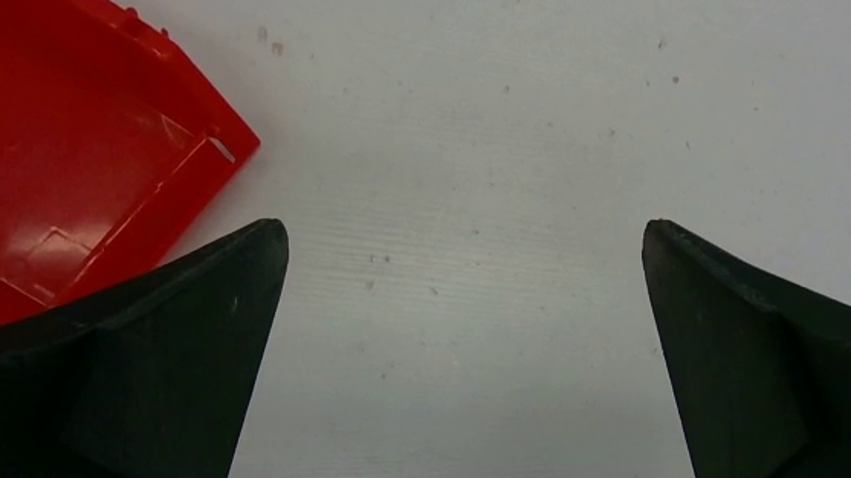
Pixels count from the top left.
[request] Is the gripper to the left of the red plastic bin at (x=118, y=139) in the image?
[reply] No
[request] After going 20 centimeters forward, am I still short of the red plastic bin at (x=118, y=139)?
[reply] No
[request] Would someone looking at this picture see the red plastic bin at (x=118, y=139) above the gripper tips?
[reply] Yes
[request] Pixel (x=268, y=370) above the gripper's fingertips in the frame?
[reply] No
